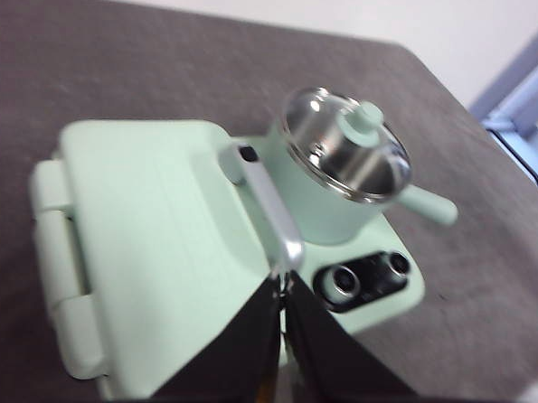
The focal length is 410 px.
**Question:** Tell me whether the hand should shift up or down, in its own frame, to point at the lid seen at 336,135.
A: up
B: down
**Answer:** B

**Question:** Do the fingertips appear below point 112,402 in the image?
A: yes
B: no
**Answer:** B

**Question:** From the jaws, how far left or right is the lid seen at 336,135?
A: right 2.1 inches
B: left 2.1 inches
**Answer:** A

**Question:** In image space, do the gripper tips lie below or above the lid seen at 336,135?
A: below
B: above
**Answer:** A

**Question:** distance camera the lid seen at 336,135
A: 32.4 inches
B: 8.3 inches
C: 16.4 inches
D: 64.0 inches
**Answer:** C

